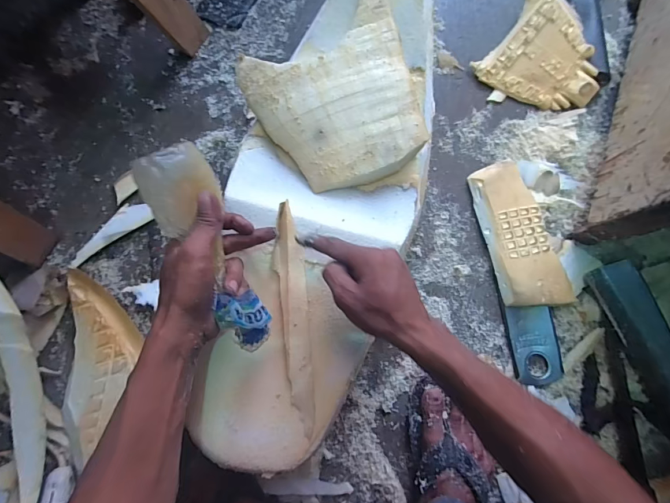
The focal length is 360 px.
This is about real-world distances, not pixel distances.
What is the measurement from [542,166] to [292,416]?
0.531 metres

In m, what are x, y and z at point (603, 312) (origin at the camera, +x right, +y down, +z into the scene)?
(0.415, 0.092, 0.554)

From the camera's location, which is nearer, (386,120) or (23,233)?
(386,120)

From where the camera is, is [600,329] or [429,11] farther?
[600,329]

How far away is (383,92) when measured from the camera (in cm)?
43.9

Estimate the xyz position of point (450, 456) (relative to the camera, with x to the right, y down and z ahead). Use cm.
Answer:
(15.5, 27.3, 49.7)

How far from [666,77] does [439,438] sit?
579mm

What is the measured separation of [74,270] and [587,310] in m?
0.766

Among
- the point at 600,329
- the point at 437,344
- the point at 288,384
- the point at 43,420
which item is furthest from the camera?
the point at 600,329

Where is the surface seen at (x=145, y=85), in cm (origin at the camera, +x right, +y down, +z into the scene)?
(-31.3, -27.5, 59.3)

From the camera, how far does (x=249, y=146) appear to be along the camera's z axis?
47.4 cm

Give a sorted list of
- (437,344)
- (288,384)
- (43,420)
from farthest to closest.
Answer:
1. (43,420)
2. (288,384)
3. (437,344)

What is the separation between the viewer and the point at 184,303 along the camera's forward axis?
318 mm

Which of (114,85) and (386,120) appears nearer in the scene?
(386,120)

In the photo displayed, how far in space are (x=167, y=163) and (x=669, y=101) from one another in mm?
602

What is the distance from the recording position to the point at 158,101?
59.0 centimetres

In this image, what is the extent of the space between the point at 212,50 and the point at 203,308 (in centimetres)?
48.4

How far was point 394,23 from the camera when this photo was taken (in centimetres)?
44.2

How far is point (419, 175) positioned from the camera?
0.477 m

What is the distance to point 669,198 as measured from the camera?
0.400 metres

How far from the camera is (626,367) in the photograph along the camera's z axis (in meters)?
0.546

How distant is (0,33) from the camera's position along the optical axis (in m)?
0.574

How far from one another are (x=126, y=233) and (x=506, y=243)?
585mm
